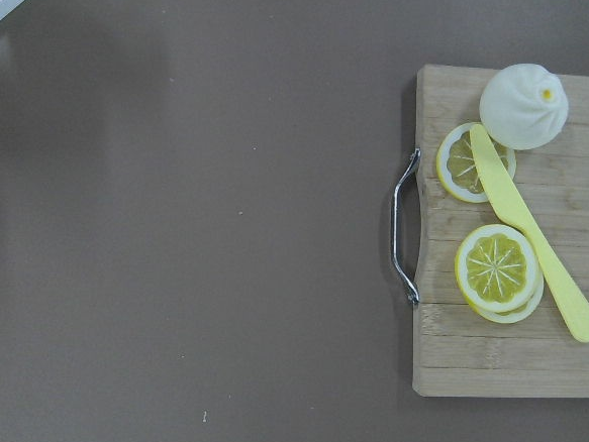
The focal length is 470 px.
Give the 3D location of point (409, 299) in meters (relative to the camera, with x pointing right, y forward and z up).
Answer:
(0.082, 0.333, -0.056)

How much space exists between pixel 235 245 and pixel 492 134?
0.195 m

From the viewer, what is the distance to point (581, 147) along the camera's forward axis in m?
0.354

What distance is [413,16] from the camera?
0.357m

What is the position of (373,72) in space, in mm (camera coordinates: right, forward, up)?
(58, 350, 110)

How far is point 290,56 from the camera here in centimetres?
34.5

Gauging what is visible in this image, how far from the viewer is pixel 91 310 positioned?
0.315m

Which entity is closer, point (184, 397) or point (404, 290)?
point (184, 397)

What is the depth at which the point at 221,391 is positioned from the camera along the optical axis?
31.8cm

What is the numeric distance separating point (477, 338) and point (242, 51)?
262 millimetres

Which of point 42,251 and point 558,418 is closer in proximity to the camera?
point 42,251

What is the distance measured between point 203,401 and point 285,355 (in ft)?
0.205

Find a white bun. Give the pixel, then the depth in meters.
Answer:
(523,106), 0.310 meters

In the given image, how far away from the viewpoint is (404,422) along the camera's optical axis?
0.327m

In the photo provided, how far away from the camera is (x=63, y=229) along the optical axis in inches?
12.53

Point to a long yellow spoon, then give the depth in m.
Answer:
(533, 234), 0.329 m

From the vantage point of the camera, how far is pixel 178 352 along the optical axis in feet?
1.042

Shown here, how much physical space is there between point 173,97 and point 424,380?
10.36 inches
